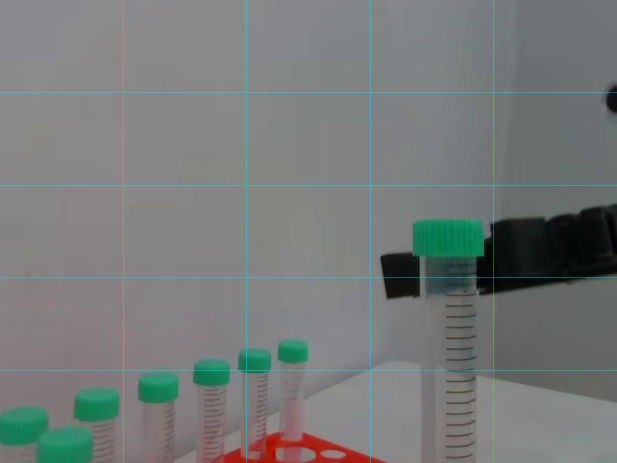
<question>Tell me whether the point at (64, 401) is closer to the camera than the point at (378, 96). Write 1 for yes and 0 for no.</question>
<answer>1</answer>
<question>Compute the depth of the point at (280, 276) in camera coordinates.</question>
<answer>~0.560 m</answer>
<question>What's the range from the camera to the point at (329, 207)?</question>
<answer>~0.619 m</answer>
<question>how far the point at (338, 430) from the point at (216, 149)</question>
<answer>~0.269 m</answer>
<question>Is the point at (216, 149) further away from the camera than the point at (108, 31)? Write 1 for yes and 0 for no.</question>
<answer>1</answer>
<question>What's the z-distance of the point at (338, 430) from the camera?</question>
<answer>~0.525 m</answer>
